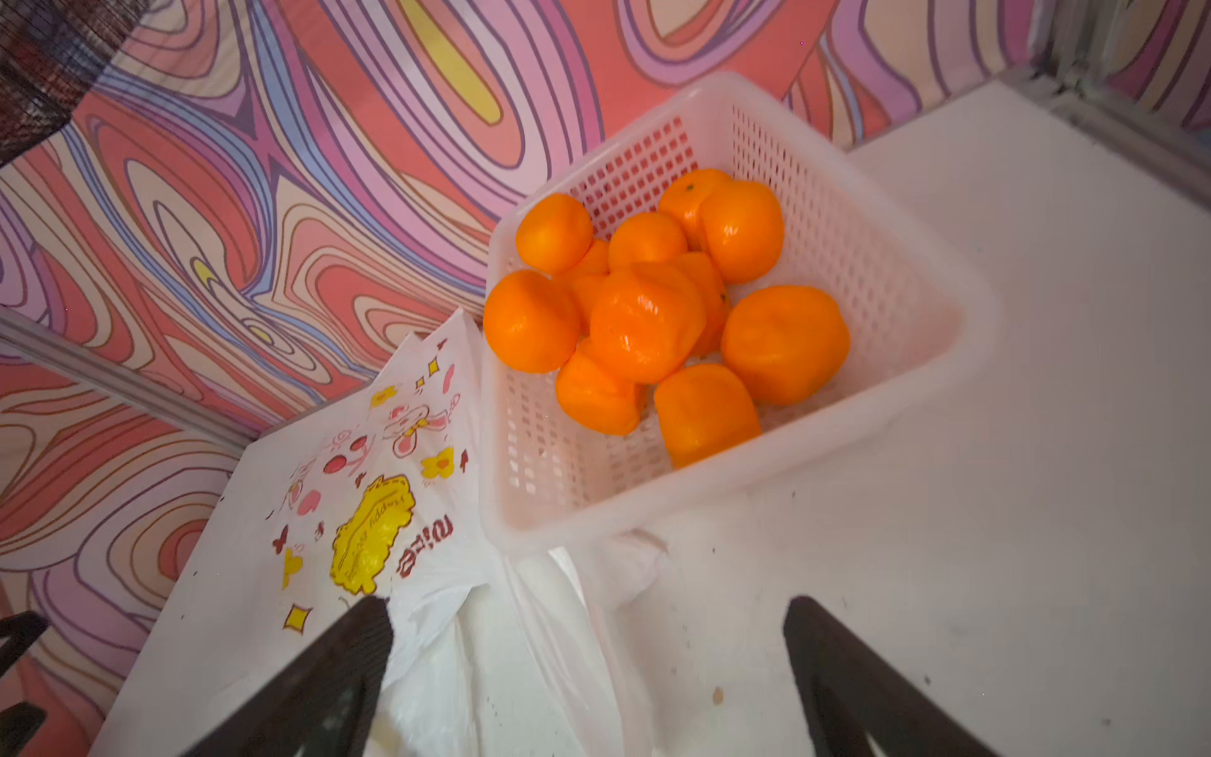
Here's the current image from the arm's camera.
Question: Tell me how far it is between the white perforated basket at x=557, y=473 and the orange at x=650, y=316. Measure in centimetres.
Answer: roughly 12.2 centimetres

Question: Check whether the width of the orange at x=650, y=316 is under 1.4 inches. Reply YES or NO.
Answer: NO

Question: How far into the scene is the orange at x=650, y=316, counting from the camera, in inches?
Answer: roughly 10.6 inches

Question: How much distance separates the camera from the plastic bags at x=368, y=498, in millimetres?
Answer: roughly 406 millimetres

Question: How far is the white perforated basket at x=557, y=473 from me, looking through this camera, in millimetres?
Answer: roughly 303 millimetres

